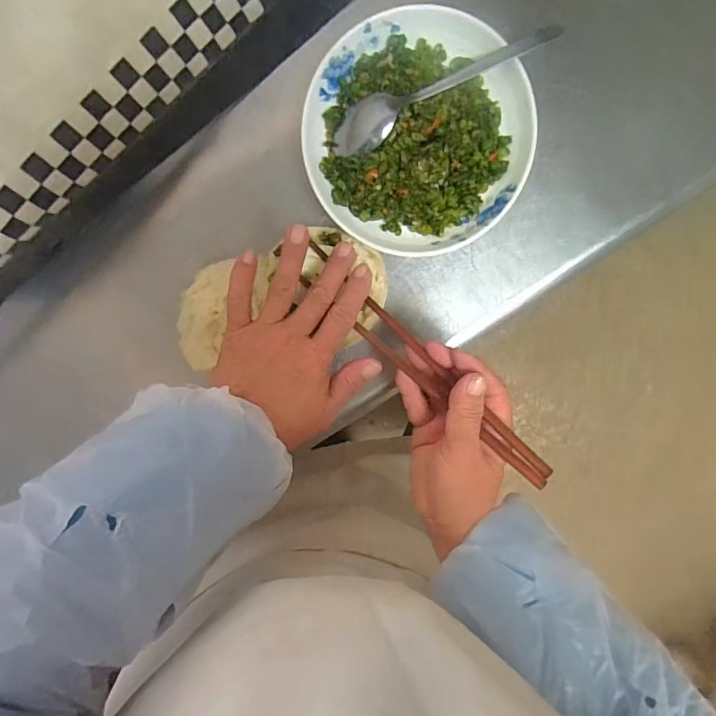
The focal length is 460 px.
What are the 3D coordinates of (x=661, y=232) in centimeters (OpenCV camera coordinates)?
(73.4, -30.4, 110.8)

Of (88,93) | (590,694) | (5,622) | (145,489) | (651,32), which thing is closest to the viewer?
(5,622)

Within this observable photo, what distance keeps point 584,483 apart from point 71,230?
123.4cm

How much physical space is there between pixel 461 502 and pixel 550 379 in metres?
0.990

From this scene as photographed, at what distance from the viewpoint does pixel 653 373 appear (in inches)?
46.19

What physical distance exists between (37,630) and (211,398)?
13.1 centimetres

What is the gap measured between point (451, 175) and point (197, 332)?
0.802 feet

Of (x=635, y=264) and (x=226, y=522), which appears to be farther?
(x=635, y=264)

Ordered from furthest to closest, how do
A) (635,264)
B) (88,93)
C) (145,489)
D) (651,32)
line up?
(635,264) → (651,32) → (88,93) → (145,489)

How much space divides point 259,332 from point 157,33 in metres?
0.214

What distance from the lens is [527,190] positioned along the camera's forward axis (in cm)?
38.9

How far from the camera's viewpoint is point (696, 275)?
1.127 m

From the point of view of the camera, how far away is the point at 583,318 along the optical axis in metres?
1.168

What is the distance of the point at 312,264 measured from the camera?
14.11 inches

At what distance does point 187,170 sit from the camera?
411 millimetres

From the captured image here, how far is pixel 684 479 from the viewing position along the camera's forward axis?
1.181 metres

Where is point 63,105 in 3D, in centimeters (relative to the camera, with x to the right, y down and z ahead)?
(-19.3, -16.6, 30.7)

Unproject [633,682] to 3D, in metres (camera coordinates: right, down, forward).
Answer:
(0.163, 0.192, 0.267)

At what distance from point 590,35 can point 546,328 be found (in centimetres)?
88.3

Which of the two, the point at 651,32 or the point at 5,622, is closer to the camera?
the point at 5,622

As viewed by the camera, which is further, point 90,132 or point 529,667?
point 90,132

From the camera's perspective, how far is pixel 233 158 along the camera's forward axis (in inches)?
15.84

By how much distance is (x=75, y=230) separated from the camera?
1.309 feet
